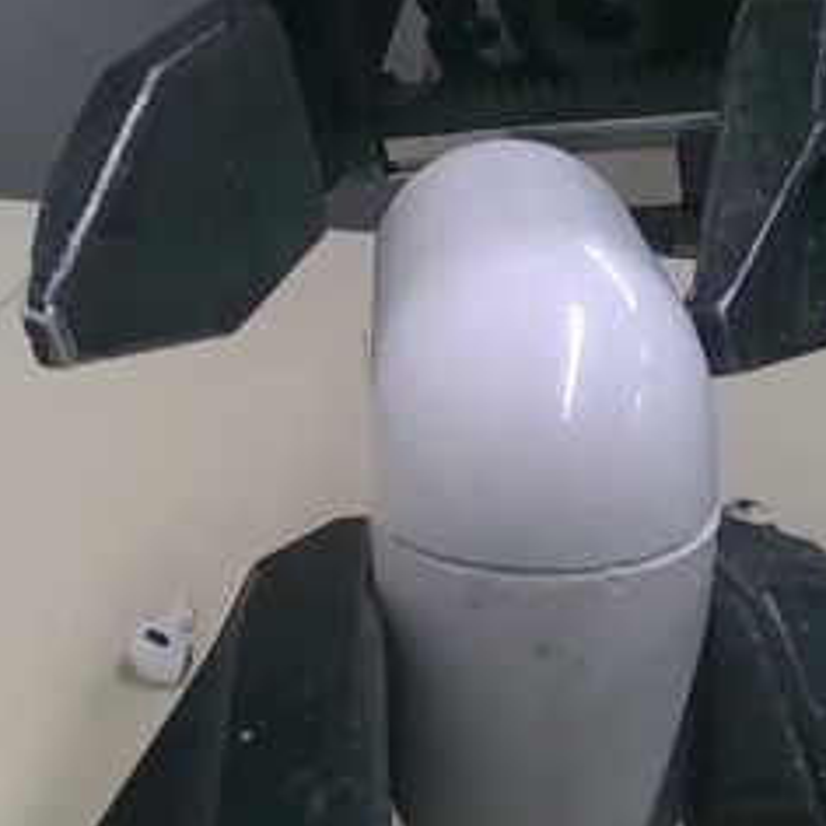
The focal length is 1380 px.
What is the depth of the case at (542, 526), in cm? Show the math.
Real size ≈ 2.0 cm
Edges: (372, 529), (718, 523)
Size in the image = √((718 − 372)² + (529 − 523)²) = 346 px
Distance = focal length × real size ÷ size in the image = 1380 × 2.0 ÷ 346 = 8.0 cm
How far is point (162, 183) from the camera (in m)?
0.124
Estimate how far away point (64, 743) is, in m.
0.311
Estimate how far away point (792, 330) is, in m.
0.100
